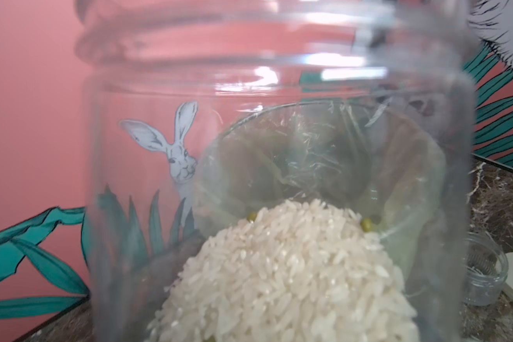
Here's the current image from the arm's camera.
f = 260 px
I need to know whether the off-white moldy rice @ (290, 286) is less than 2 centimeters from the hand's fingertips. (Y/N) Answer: N
